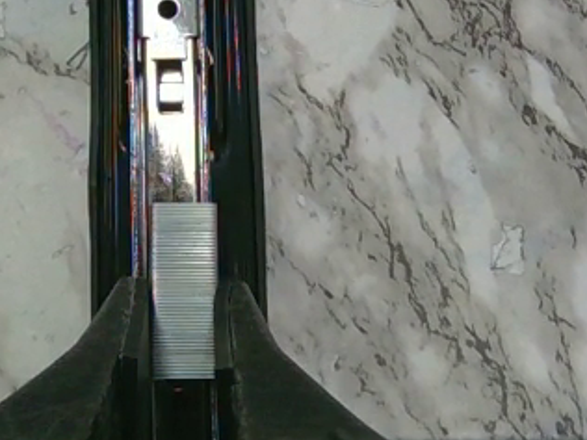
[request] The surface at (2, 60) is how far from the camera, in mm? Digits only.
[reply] 184
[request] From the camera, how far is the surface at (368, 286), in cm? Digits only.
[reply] 19.0
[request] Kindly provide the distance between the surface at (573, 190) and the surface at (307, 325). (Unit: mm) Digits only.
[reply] 69
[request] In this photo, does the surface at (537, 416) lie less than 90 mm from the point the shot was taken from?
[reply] No.
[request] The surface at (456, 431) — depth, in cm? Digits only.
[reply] 19.2
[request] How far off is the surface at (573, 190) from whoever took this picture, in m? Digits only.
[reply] 0.193
